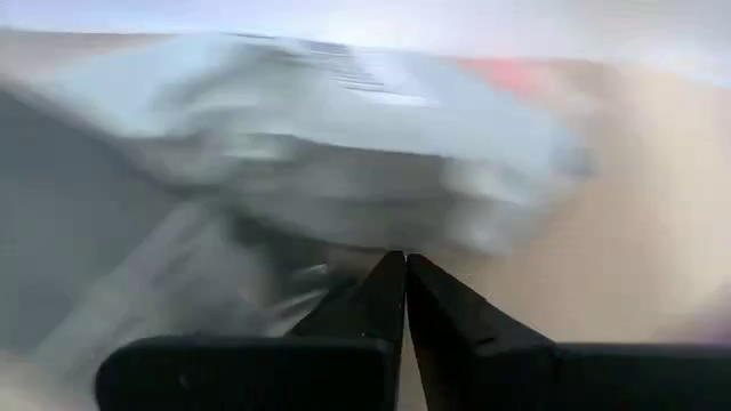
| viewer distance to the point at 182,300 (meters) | 0.118 |
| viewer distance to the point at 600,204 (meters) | 0.133 |
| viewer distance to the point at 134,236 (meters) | 0.126 |
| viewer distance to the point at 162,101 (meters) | 0.141 |
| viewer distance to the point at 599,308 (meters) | 0.113 |
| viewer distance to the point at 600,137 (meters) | 0.149 |
